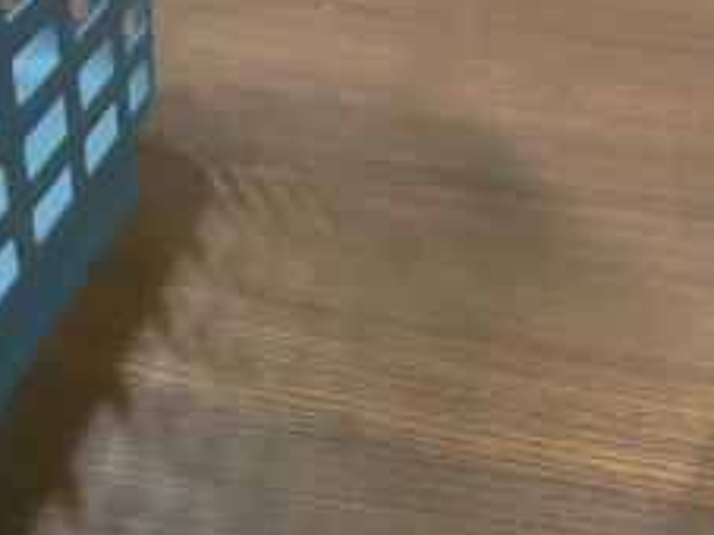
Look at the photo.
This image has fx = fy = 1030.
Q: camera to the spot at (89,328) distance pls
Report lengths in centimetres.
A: 35.2
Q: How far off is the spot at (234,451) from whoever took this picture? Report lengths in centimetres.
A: 30.8
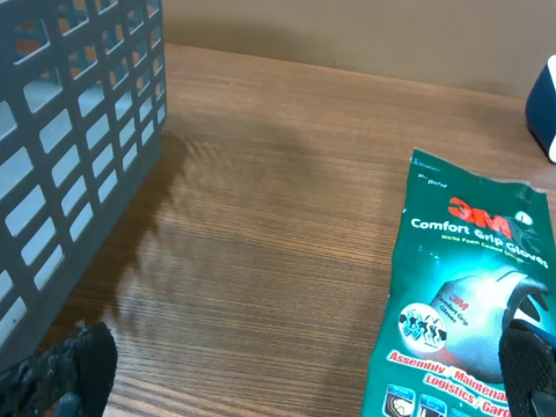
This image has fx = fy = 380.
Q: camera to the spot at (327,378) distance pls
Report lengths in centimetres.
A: 23.2
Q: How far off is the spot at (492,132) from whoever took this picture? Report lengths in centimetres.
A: 45.9
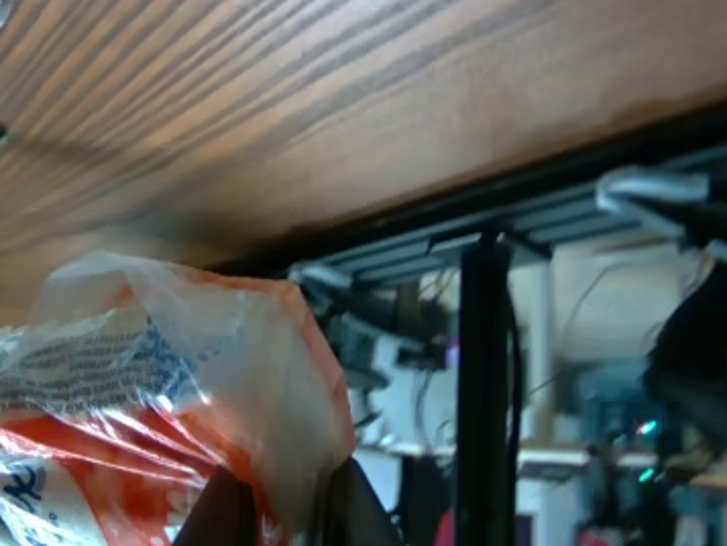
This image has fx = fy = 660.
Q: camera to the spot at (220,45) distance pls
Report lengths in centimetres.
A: 23.8
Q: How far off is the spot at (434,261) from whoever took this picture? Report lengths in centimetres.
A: 39.4
